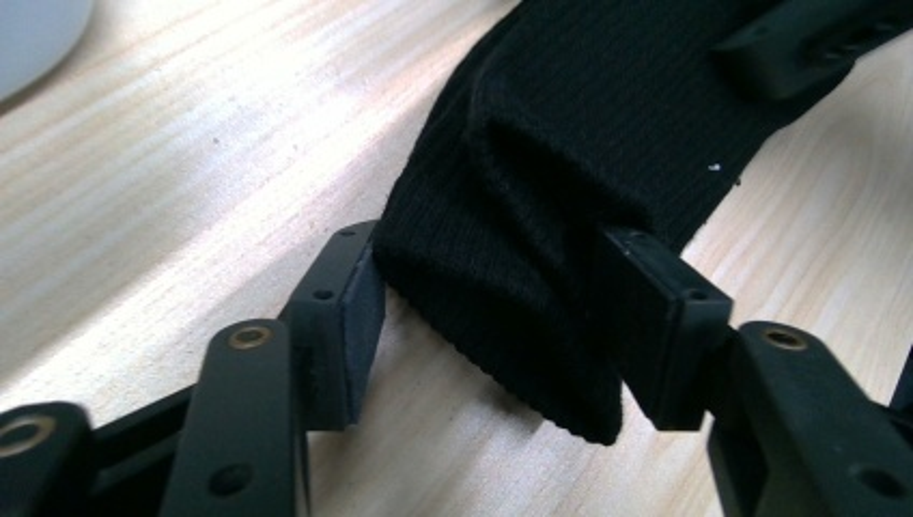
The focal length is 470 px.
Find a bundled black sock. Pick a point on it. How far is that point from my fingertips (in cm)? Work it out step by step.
Where the fingertips would meet: pixel (498, 267), depth ≈ 11.2 cm
Bundled black sock: pixel (591, 132), depth ≈ 10.4 cm
Forward = object depth - fingertip depth = 10.4 - 11.2 = -0.8 cm
Right of the fingertips ≈ 2.0 cm
Down from the fingertips ≈ -3.0 cm
Distance = √(forward² + right² + down²) = √((-0.8)² + 2.0² + (-3.0)²) = 3.7 cm
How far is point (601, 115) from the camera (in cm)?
10.6
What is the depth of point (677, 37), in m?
0.126
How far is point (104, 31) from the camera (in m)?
0.108
